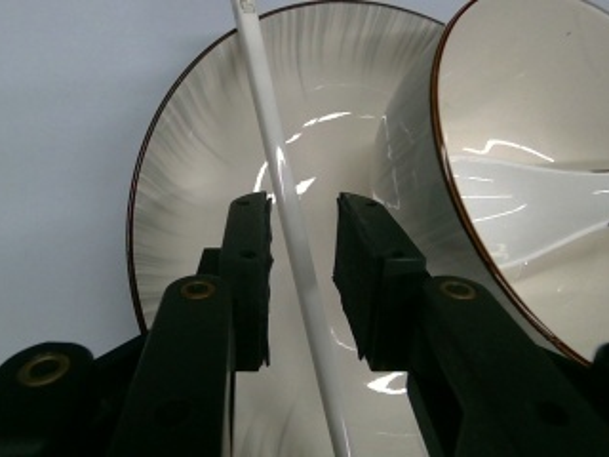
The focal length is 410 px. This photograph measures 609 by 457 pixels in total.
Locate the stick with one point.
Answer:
(292, 237)

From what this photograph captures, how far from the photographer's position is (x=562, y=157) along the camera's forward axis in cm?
15.7

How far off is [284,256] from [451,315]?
0.084 meters

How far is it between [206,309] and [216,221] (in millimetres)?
75

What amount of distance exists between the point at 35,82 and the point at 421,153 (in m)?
0.134

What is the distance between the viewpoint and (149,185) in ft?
0.373

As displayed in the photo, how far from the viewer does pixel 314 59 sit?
0.162m

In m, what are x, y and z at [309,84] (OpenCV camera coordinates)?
(0.002, -0.057, 0.164)

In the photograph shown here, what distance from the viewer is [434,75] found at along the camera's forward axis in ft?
0.322

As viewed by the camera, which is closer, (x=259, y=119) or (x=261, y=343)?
(x=261, y=343)

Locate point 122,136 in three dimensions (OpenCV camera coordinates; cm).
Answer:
(-6.6, -3.4, 14.5)

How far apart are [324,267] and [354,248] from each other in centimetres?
6.2

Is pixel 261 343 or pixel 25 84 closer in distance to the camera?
pixel 261 343

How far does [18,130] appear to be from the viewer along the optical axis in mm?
133

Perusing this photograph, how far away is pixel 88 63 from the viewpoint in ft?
0.487

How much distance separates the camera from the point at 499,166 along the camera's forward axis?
0.146m

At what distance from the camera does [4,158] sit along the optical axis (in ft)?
0.424

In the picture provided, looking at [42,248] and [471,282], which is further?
[42,248]
